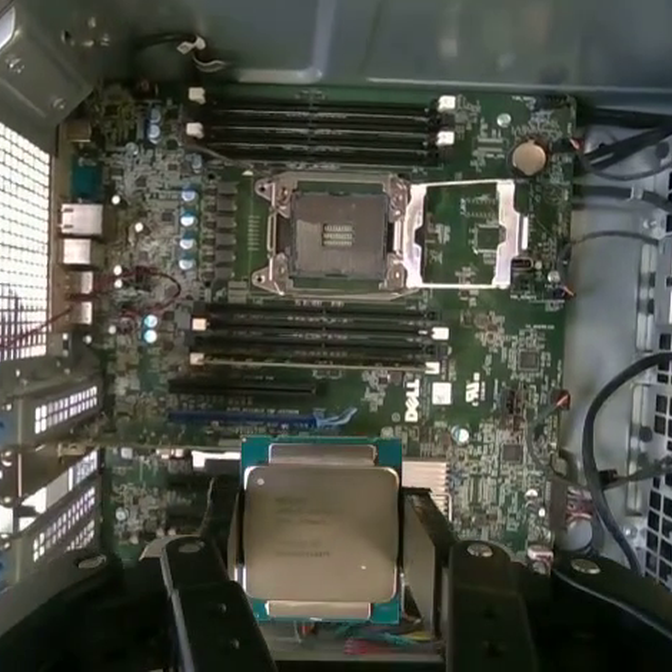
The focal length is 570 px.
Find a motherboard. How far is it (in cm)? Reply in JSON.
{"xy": [330, 265], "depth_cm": 34.6}
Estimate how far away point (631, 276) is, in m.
0.365
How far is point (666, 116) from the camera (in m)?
0.360
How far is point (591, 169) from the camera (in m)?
0.355
